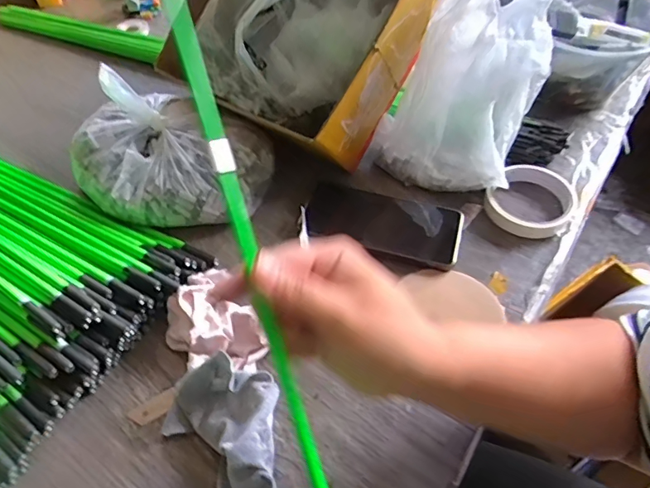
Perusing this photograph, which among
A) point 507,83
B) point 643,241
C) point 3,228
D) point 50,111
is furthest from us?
point 643,241

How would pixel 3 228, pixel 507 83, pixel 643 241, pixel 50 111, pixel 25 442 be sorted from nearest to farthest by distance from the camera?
pixel 25 442 < pixel 3 228 < pixel 507 83 < pixel 50 111 < pixel 643 241

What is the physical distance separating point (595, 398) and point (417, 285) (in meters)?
0.19

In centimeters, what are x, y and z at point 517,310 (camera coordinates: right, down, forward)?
(17.5, 6.1, 43.8)

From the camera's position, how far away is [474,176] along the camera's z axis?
508mm

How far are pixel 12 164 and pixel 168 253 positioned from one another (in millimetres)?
264

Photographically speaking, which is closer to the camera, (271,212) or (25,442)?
(25,442)

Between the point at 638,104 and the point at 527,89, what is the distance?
0.19m

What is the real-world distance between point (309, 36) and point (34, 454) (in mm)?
448

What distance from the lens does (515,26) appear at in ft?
1.57

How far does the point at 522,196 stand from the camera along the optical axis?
52.1 centimetres

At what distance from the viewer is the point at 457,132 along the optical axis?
0.52 metres

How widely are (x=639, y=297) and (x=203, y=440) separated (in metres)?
0.79

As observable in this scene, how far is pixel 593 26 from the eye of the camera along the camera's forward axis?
1.779 ft

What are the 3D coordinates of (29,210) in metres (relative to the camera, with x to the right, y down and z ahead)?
(-0.308, -0.035, 0.485)

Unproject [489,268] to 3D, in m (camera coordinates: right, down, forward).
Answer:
(0.161, 0.024, 0.470)

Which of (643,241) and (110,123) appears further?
(643,241)

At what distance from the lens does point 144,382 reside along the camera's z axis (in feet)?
1.32

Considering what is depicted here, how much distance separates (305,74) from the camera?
487 mm

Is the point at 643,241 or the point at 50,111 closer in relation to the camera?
the point at 50,111

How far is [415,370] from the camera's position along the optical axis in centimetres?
25.0

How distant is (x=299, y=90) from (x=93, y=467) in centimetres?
38.1

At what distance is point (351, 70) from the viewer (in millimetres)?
463
